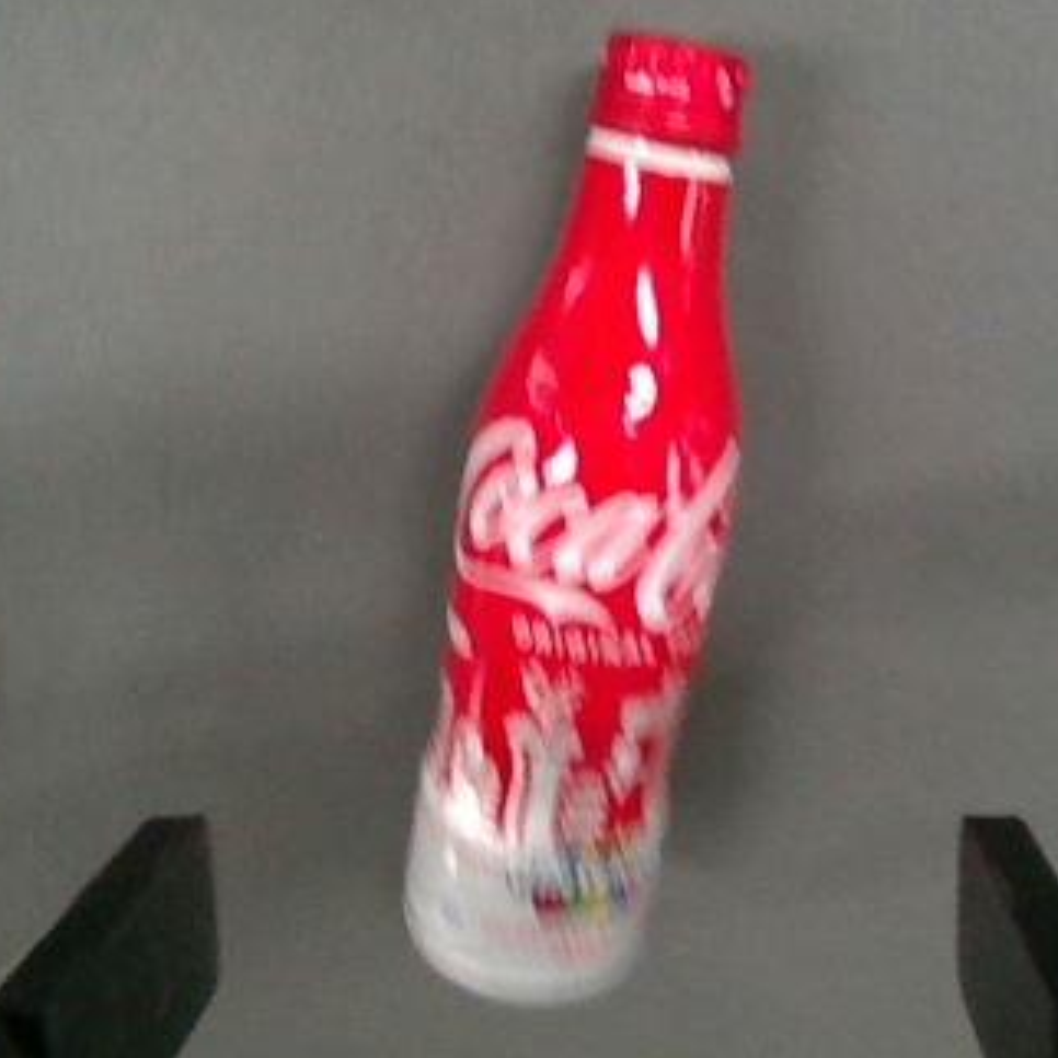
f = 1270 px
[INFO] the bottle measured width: 1.9 in.
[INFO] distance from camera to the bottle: 8.4 in.
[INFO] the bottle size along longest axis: 7.2 in.
